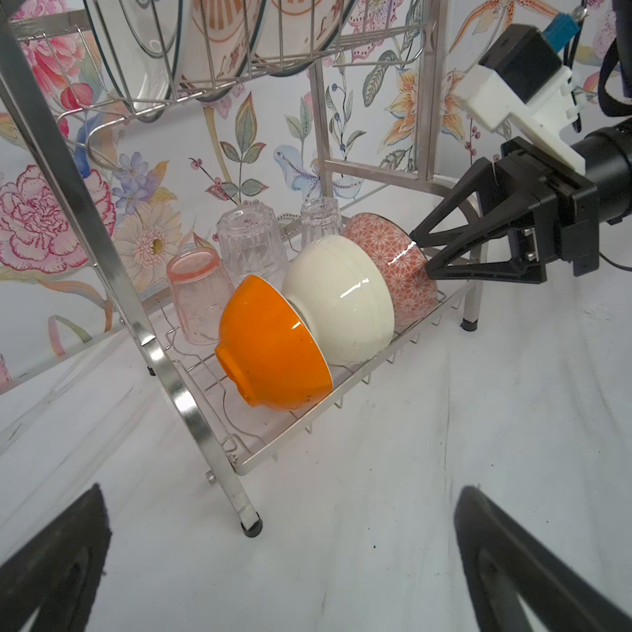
Judging by the picture, is the red-patterned bowl at (401, 262) right of the gripper or left of it?
1: right
2: left

1

would sliding the gripper to the right take it further from the cream bowl at (334, 284)?
1: Yes
2: No

2

Direction check: does moving the red-patterned bowl at (401, 262) to the orange bowl at (267, 352) mean going left or right in the image?
1: right
2: left

2

